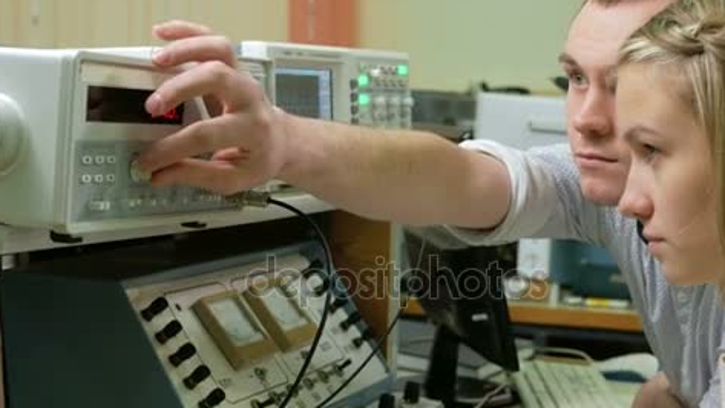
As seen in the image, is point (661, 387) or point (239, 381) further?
point (661, 387)

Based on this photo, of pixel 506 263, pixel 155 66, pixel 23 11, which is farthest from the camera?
pixel 23 11

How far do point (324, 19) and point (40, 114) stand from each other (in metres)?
2.01

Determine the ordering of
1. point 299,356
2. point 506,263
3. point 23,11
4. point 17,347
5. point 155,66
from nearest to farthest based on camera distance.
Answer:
point 155,66
point 17,347
point 299,356
point 506,263
point 23,11

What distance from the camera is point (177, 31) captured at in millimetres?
837

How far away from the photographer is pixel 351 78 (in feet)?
4.04

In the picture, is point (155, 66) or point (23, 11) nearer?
point (155, 66)

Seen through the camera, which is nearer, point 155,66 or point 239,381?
point 155,66

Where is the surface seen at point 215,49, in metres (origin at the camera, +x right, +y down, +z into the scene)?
(-0.13, -0.13, 0.81)

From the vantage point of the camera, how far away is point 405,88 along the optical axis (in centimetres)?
134

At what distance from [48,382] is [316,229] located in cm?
38

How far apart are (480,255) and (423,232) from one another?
98 millimetres

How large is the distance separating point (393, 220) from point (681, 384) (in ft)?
1.43

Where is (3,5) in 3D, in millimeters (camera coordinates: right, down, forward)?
(-912, -505, 2430)

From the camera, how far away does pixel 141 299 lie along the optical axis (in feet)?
3.12

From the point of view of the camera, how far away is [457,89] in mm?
2691

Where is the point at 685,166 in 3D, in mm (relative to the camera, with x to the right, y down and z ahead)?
(259, -30, 744)

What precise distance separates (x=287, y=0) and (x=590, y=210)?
148 centimetres

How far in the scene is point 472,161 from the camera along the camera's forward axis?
4.02 ft

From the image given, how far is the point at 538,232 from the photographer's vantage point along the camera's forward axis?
130 centimetres

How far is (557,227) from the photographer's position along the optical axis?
1323 millimetres

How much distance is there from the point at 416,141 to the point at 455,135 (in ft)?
1.40

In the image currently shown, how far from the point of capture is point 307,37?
8.50 ft
